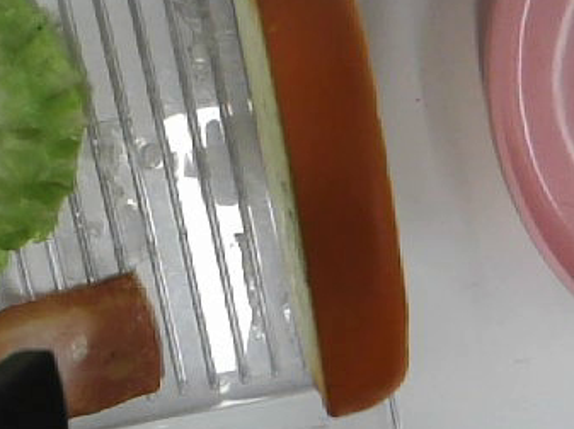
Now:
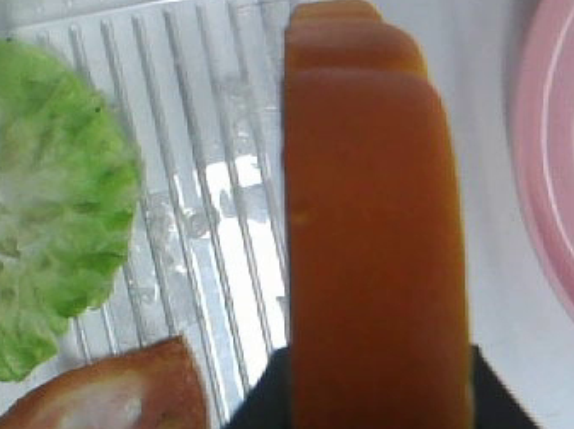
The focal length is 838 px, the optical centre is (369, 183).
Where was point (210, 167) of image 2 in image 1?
[163, 94]
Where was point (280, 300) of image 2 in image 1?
[238, 237]
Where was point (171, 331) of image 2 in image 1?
[121, 267]
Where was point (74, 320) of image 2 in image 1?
[15, 254]
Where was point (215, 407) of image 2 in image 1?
[168, 348]
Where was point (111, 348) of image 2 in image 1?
[56, 284]
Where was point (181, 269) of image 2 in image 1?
[132, 203]
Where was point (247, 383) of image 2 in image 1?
[203, 324]
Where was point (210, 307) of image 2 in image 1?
[163, 243]
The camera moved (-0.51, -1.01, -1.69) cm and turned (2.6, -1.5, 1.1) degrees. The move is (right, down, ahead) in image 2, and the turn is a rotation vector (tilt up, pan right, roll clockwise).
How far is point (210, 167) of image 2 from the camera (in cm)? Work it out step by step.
Same point in image 1: (163, 94)
Lens distortion: small
With the camera's turn undone = (163, 94) rotated by (-2.6, 1.5, -1.1) degrees = (186, 136)
Parallax in y = 136 - 167 = -31 px
Pixels from centre = 136 - 183 = -47 px
Depth = (focal length * move down - pixels from centre * move ahead) / parallax = (838 * (-1.01) - (-47) * (-1.69)) / (-31) = (-846.38 - 79.43) / (-31) = -925.81 / (-31) = 29.9 cm
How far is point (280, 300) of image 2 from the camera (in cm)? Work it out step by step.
Same point in image 1: (238, 237)
Lens distortion: small
With the camera's turn undone = (238, 237) rotated by (-2.6, 1.5, -1.1) degrees = (261, 277)
Parallax in y = 277 - 300 = -23 px
Pixels from centre = 277 - 183 = 94 px
Depth = (focal length * move down - pixels from centre * move ahead) / parallax = (838 * (-1.01) - 94 * (-1.69)) / (-23) = (-846.38 - (-158.86)) / (-23) = -687.52 / (-23) = 29.9 cm
